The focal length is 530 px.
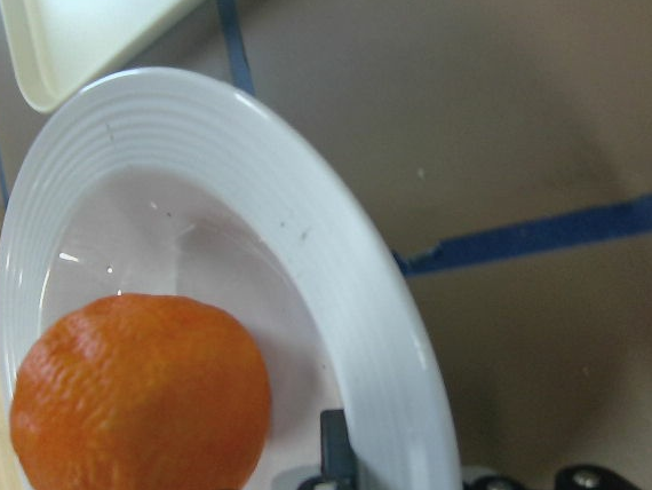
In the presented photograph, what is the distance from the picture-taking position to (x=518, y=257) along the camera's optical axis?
6.49 inches

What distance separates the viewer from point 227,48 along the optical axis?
0.745 ft

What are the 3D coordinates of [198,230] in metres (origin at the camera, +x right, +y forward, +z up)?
(-0.040, 0.168, 0.005)

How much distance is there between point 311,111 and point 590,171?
101 mm

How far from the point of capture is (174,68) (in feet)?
0.815

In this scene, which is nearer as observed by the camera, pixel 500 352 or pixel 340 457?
pixel 340 457

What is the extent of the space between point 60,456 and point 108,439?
1.4 cm

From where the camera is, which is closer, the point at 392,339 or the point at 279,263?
the point at 392,339

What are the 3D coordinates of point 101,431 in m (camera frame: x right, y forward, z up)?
(-0.053, 0.124, -0.044)

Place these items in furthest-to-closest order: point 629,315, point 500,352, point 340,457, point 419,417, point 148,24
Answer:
point 148,24 > point 500,352 > point 629,315 > point 340,457 > point 419,417

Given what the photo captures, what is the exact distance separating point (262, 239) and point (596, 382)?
106 millimetres

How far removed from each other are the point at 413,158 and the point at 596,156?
5.6 centimetres

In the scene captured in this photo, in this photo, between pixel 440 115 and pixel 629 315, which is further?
pixel 440 115

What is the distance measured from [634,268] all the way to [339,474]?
0.319 ft

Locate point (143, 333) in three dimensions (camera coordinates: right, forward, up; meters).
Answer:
(-0.049, 0.142, -0.024)

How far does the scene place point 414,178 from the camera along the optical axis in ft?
0.599

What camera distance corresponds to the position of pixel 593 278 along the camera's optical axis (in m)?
0.153

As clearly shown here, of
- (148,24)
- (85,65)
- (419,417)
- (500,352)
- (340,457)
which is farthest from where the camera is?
(85,65)

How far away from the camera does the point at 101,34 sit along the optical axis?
0.275 m

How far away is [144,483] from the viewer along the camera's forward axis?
0.412 feet

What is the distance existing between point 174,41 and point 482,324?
18.5cm

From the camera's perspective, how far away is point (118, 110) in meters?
0.155

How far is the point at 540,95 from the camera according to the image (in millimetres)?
156
